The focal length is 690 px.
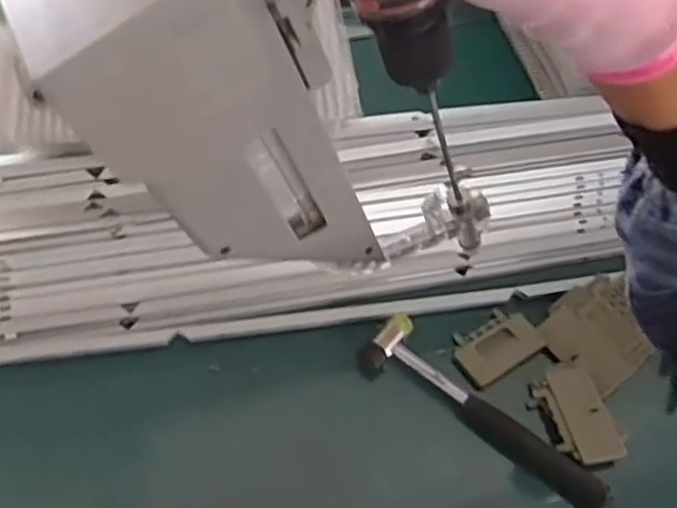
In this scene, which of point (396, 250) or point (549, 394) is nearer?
point (396, 250)

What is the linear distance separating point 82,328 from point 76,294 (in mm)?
32

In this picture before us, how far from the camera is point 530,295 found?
2.271ft

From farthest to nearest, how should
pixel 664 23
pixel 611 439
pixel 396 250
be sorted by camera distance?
pixel 611 439 → pixel 396 250 → pixel 664 23

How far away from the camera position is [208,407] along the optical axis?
0.82 metres

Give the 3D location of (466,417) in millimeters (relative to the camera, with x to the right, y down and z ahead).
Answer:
(114, 146, 622)

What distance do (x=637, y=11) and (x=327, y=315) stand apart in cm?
51.6

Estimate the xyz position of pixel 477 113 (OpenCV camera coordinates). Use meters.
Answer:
(0.142, -0.144, 0.713)

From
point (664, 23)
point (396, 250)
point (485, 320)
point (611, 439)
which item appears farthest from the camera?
point (485, 320)

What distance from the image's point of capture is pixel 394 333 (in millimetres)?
649

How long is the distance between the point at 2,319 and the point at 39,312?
32mm

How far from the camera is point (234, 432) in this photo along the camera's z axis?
0.83 m

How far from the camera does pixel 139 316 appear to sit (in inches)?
25.21

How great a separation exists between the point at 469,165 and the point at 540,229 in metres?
0.10

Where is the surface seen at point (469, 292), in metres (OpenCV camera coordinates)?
(0.133, 0.039, 0.708)

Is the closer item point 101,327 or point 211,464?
point 101,327

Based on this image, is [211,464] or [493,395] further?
[211,464]

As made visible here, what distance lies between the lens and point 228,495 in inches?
32.79

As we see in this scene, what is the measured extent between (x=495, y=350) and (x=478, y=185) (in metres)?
0.16

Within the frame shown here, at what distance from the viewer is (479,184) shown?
2.260 ft

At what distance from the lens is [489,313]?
0.68 meters

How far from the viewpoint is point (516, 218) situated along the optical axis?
687 mm

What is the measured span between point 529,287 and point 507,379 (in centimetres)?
9.9
